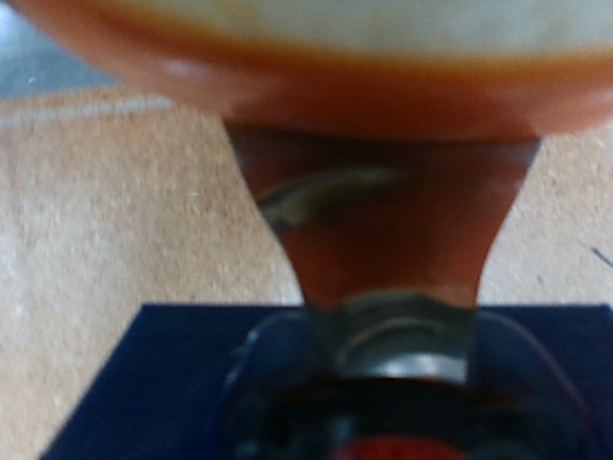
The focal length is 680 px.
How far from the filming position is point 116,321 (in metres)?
0.233

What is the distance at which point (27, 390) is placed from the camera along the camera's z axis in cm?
23.3

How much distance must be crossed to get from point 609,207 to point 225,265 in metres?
0.137

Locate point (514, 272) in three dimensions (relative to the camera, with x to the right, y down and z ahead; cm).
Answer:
(7.4, 1.5, 24.1)

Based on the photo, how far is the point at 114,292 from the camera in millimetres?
232

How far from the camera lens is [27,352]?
23.2 centimetres

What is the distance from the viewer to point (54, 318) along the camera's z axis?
0.758ft

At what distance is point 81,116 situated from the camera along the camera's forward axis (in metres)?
0.226

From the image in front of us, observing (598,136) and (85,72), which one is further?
(598,136)

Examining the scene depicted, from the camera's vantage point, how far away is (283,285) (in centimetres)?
23.5

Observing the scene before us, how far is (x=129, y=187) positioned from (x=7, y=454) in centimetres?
10.1

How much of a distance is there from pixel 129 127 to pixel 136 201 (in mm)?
24

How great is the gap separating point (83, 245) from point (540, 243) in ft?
0.519

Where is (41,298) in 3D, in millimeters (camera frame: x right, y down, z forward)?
(-89, 23, 230)

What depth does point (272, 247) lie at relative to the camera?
0.768 feet

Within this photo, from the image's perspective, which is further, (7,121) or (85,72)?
(7,121)

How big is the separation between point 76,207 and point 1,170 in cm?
2.7

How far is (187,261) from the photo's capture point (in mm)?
232

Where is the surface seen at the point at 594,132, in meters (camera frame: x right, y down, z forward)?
(0.100, -0.034, 0.238)

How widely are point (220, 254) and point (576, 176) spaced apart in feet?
0.418
